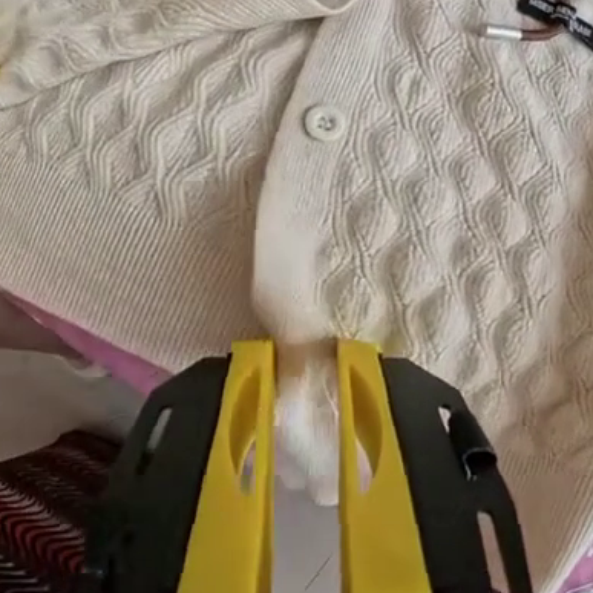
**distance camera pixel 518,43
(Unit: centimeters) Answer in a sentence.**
The range from the camera to pixel 518,43 is 14.0 cm.

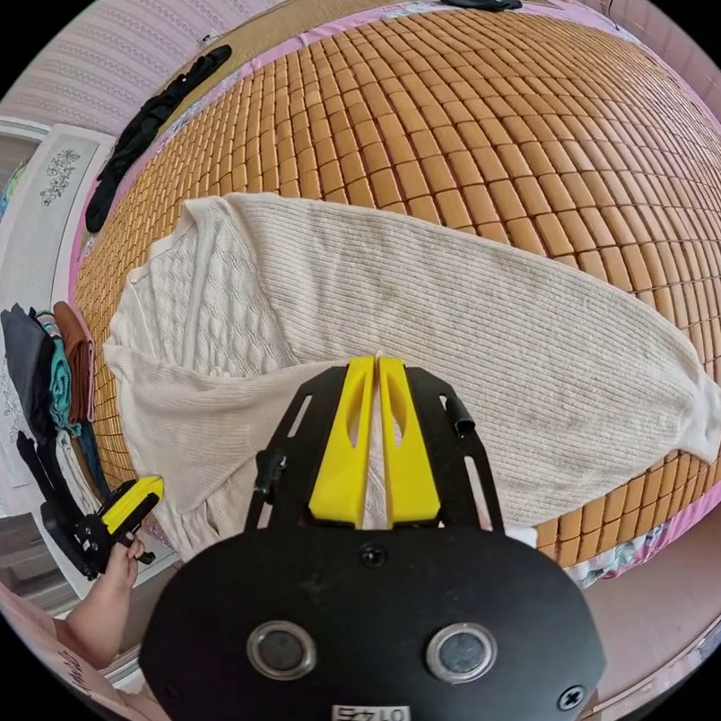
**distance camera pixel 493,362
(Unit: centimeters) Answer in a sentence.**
The range from the camera to pixel 493,362 is 15.6 cm.

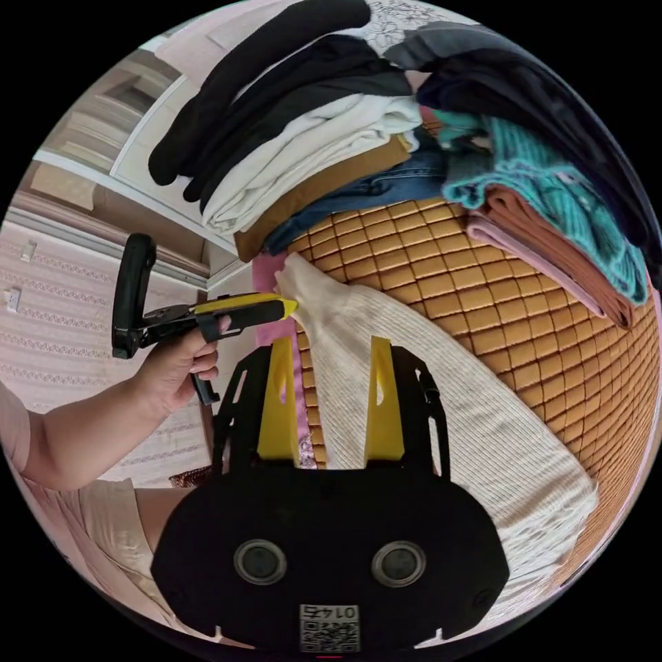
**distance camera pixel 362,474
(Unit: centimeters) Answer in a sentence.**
The range from the camera to pixel 362,474 is 4.7 cm.

